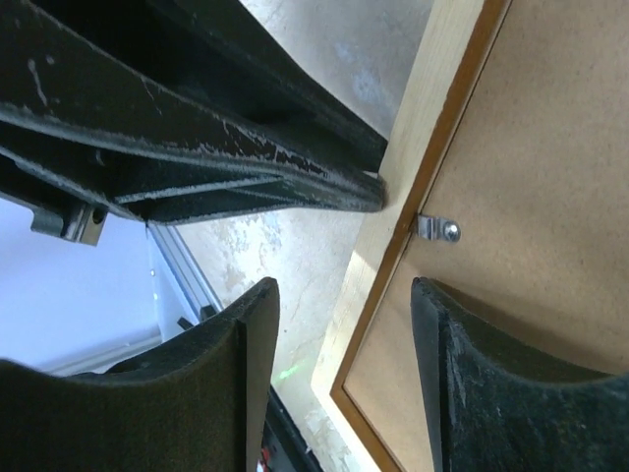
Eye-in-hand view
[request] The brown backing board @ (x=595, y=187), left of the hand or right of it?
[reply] right
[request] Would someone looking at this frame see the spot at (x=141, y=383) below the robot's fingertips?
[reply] yes
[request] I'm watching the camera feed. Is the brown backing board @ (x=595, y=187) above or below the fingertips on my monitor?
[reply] above
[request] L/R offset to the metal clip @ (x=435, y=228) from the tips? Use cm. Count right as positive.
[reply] 3.0
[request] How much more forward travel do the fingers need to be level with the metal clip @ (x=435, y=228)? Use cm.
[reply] 0.9
